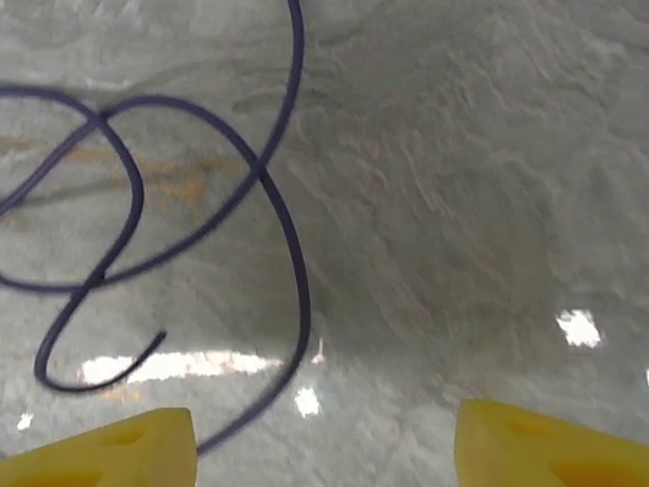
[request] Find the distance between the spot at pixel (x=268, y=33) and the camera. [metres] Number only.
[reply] 0.095
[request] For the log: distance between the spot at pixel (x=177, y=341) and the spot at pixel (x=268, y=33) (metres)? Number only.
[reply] 0.063
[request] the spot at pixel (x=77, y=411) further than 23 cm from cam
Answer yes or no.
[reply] No
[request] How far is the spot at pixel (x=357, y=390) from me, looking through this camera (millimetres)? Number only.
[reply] 113
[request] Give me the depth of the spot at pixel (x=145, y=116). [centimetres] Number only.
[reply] 10.2
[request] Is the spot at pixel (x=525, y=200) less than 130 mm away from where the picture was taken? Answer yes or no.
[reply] Yes
